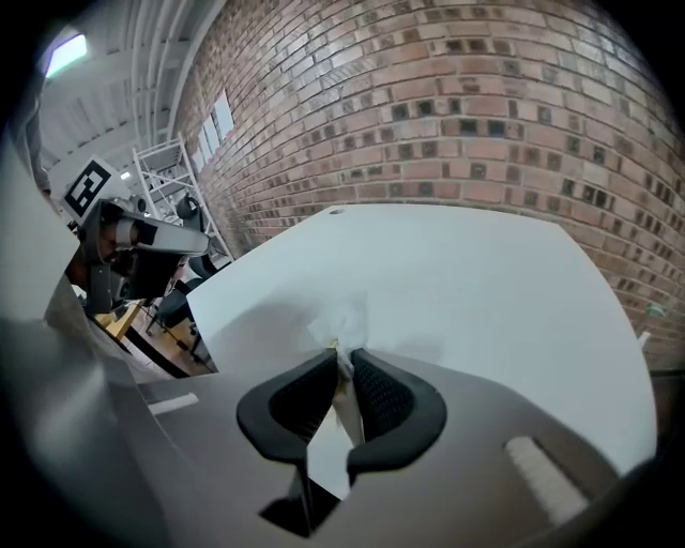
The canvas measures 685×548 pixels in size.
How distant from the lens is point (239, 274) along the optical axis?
1.032ft

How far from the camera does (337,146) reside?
0.502 m

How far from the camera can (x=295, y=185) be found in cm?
71.7

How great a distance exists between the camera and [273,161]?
0.694m

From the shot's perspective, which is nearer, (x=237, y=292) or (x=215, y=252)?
(x=237, y=292)

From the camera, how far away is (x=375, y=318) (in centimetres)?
17.3

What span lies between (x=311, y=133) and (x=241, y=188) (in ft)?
2.576

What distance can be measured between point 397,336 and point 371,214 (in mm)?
390

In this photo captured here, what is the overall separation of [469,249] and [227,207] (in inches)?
70.84

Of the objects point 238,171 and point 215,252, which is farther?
point 215,252

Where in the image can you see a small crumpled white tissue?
(345,321)

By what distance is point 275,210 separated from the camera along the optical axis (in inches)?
35.85

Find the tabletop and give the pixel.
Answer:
(483,279)

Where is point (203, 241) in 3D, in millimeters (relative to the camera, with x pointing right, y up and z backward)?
(-156, 33, -145)

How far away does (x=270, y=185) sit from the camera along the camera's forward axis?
0.811 meters

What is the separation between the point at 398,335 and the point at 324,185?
658 millimetres

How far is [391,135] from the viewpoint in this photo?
1.301 ft

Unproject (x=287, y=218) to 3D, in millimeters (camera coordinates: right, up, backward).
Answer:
(-336, 305, -896)

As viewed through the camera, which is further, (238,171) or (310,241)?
(238,171)
